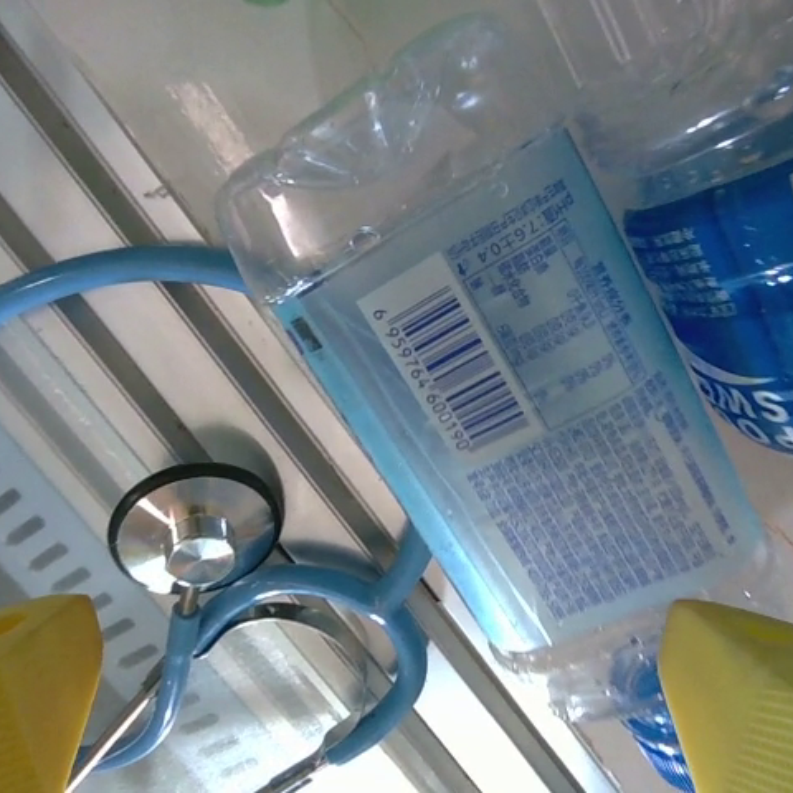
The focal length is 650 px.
From the camera's view, does the blue label at 774,268 sit to the right or to the left of the bottle at 425,235?
Answer: right
Does a forward translation of 3.5 cm carry the gripper's fingertips past the point level with the blue label at 774,268? (Y/N)
Answer: Y.
Should the gripper move down or up in the image if it needs to back off from the bottle at 425,235?
Answer: down
